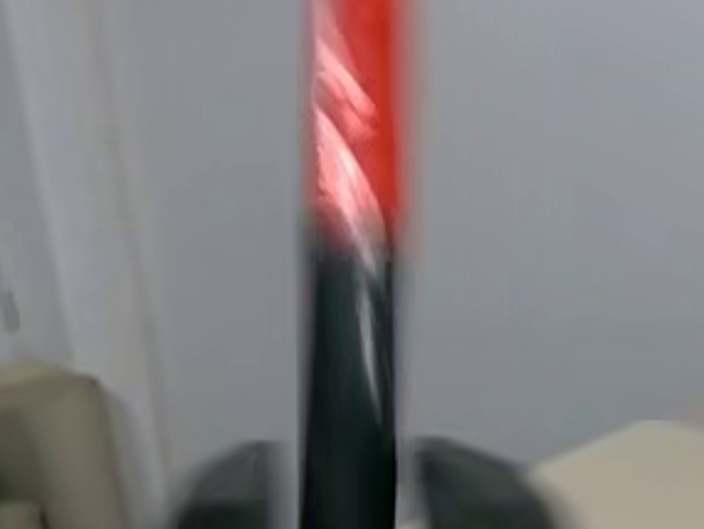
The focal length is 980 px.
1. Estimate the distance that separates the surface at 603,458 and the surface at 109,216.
about 944 mm
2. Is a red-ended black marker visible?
yep
